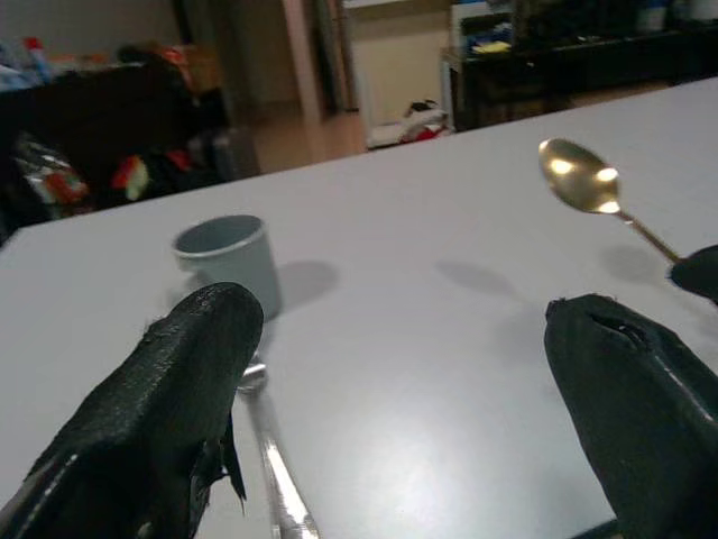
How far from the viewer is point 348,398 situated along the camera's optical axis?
312 millimetres

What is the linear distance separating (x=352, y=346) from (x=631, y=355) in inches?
11.58

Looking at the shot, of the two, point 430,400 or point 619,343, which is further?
point 430,400

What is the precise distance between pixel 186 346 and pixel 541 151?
299mm

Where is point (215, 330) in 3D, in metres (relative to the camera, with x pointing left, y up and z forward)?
(0.026, -0.010, 0.080)

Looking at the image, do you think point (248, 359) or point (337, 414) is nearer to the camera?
point (248, 359)

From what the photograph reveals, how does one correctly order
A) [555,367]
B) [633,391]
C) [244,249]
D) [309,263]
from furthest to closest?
[309,263], [244,249], [555,367], [633,391]

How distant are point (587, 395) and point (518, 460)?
0.646 ft

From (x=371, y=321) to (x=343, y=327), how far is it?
0.024m

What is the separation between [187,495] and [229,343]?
28 mm

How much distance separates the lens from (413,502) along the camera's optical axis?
243 mm

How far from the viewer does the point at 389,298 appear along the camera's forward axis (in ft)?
1.338

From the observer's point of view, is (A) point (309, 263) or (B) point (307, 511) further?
(A) point (309, 263)

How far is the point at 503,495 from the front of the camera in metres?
0.239

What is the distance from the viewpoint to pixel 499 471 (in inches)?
9.95

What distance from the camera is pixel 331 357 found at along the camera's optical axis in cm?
35.0

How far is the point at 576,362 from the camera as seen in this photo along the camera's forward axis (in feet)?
0.287

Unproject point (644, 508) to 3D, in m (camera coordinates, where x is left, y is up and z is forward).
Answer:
(-0.043, -0.036, 0.069)

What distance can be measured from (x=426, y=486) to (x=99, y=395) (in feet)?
0.740

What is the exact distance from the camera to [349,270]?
17.97 inches

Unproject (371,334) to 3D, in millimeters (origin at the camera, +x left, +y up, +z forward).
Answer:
(-7, -49, 368)

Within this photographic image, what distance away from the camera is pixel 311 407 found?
308mm

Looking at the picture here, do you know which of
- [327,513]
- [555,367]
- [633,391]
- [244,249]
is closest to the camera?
[633,391]
